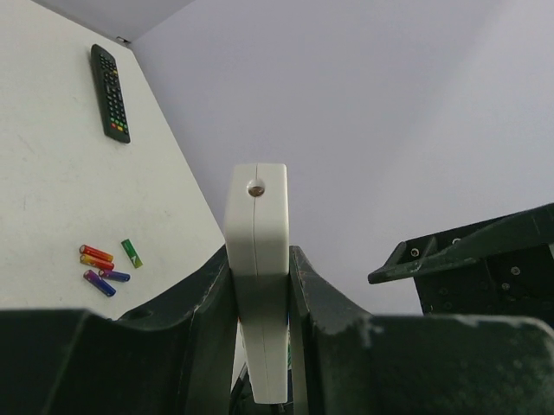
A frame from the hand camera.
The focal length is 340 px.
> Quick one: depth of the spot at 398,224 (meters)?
0.745 meters
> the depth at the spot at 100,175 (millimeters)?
494 millimeters
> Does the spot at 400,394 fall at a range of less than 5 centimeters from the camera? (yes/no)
yes
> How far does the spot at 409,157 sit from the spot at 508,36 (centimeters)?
28.9 centimeters
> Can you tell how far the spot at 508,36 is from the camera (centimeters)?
65.2 centimeters
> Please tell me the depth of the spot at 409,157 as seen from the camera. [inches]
28.4 inches
